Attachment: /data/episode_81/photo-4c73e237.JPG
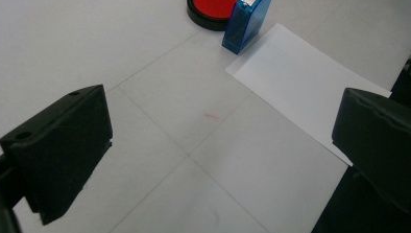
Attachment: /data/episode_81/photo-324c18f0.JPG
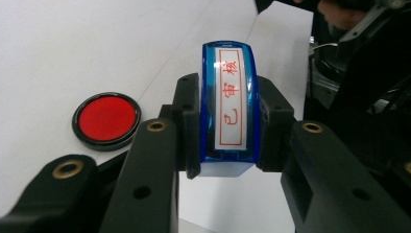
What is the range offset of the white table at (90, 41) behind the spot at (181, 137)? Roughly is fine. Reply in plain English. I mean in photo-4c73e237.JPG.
Along the optical axis, the white table at (90, 41) lies beyond the spot at (181, 137) by 4 centimeters.
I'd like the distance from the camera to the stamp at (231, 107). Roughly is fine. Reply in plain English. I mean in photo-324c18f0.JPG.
Looking through the camera, the stamp at (231, 107) is about 10 centimeters away.
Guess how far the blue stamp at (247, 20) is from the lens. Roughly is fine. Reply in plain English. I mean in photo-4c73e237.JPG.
Seen from the camera, the blue stamp at (247, 20) lies at a depth of 21 centimeters.
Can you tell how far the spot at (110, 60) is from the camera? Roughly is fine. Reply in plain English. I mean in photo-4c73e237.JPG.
The z-distance from the camera to the spot at (110, 60) is 22 centimeters.
